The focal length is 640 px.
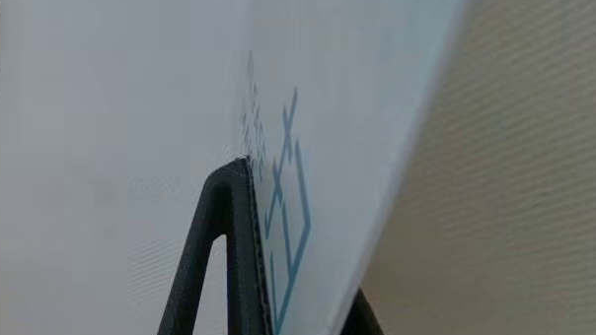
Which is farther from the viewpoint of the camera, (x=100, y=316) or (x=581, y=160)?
(x=100, y=316)

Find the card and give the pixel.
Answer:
(348,59)

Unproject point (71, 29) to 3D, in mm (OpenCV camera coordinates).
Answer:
(-63, -39, 172)

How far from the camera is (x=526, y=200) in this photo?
11.4cm

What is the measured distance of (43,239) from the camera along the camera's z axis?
0.228 meters

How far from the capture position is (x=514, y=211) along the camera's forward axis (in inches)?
4.54

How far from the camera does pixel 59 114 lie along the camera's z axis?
19.1cm

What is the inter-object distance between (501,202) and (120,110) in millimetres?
100

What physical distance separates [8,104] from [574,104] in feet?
0.588

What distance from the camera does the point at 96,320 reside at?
0.219 meters

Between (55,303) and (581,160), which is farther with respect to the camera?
(55,303)

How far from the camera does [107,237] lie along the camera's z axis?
194 millimetres

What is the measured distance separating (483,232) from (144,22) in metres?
0.089

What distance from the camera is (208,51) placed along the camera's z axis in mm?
139

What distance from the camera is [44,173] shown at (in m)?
0.210

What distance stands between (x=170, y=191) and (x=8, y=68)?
0.085m

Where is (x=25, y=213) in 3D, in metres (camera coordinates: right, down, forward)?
(-0.106, 0.018, 0.233)
